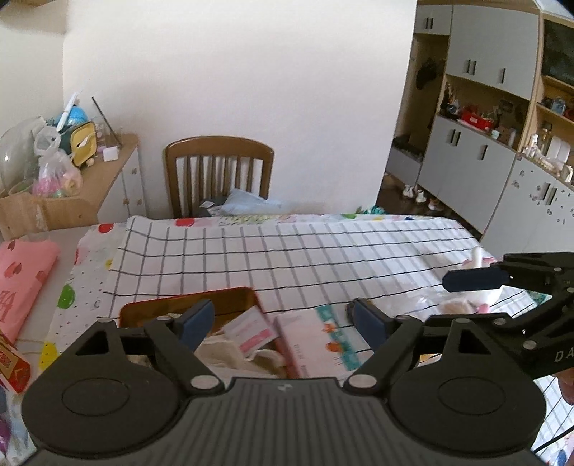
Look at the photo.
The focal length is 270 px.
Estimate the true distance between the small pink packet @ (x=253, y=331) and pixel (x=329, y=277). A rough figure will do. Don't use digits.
twenty-two centimetres
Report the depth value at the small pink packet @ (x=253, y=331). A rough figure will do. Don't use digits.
twenty-nine centimetres
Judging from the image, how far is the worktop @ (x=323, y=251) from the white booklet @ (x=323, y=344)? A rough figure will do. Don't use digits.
twenty-three centimetres
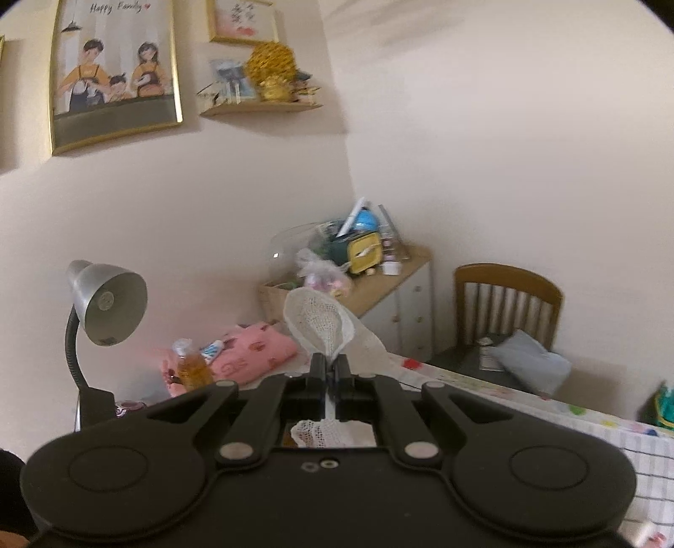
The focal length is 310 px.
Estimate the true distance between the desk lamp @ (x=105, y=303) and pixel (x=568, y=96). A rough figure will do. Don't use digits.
one hundred thirty-four centimetres
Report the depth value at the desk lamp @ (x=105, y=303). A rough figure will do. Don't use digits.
forty-three centimetres
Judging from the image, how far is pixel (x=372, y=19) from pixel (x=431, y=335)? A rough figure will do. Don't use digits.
one hundred forty-two centimetres
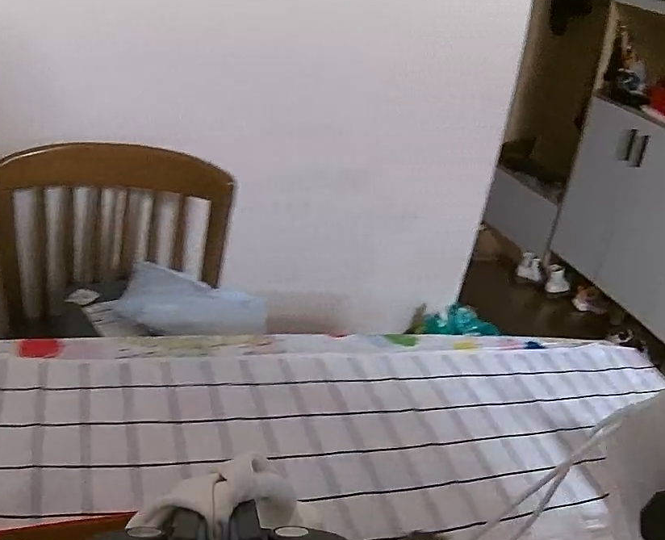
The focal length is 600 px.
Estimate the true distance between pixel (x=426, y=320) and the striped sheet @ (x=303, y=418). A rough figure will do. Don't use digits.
one hundred fifteen centimetres
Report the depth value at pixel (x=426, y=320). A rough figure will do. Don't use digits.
one hundred sixty-four centimetres
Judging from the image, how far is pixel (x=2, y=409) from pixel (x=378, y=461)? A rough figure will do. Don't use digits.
thirty-two centimetres
